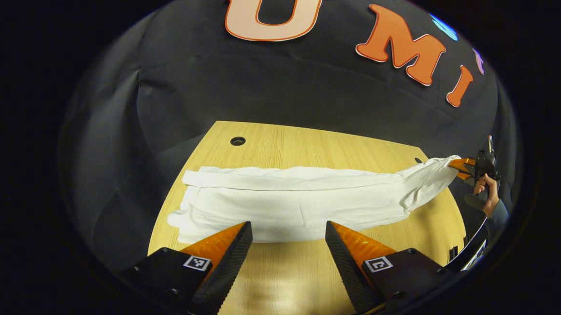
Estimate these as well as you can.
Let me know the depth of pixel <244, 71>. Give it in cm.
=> 45 centimetres
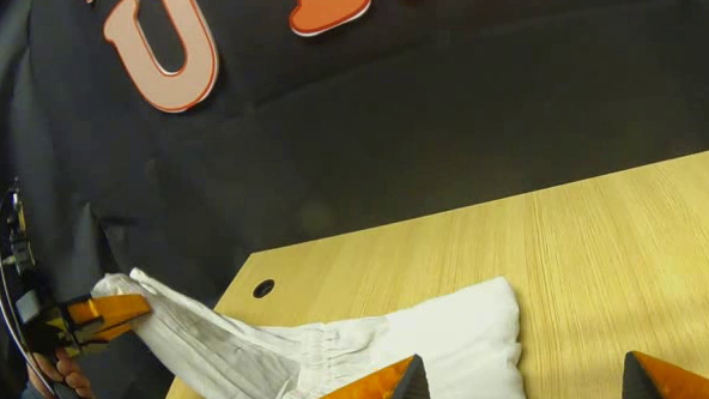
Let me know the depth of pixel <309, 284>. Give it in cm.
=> 70 centimetres
